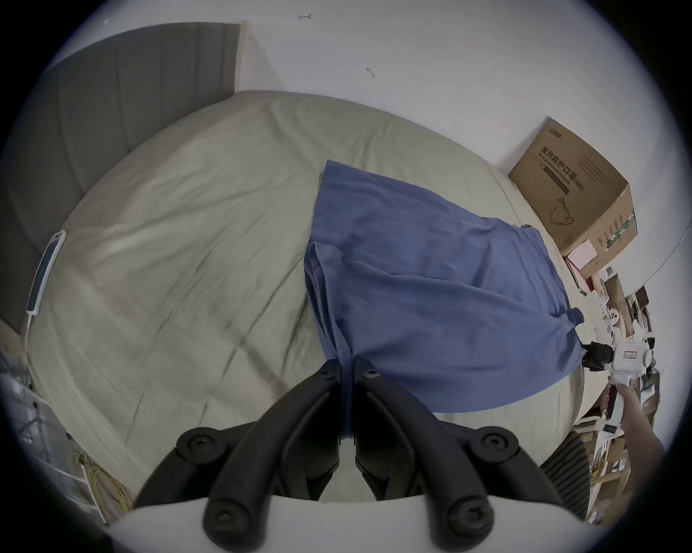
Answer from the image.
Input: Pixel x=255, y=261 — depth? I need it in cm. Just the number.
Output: 18.5
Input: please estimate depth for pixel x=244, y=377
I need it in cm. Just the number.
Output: 13.3
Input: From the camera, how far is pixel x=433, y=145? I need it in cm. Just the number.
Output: 57.0
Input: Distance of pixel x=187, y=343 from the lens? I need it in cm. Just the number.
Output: 13.1
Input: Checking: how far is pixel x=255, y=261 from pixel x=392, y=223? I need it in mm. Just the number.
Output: 174
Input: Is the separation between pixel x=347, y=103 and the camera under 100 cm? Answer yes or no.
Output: yes
